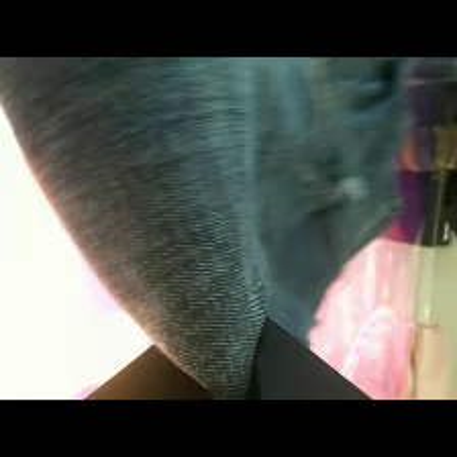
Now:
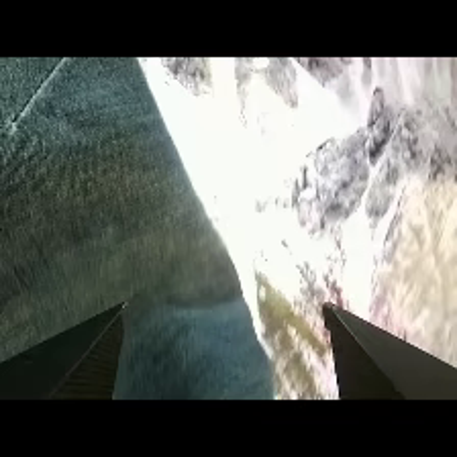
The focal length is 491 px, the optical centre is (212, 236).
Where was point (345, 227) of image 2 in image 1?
[370, 249]
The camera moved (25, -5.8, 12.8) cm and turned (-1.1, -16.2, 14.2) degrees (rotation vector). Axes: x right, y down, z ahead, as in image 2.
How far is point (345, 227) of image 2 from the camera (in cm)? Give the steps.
In image 1: (370, 249)
Lens distortion: small
Corrected for the turn = (370, 249) rotated by (1.1, 16.2, -14.2) degrees = (539, 177)
Shift in x = 539 - 345 = 194 px
Pixels from centre = 539 - 212 = 327 px
Depth = (focal length * move right - pixels from centre * move ahead) / shift = (491 * 25 - 327 * 12.8) / 194 = (12275 - 4185.6) / 194 = 8089.4 / 194 = 41.7 cm
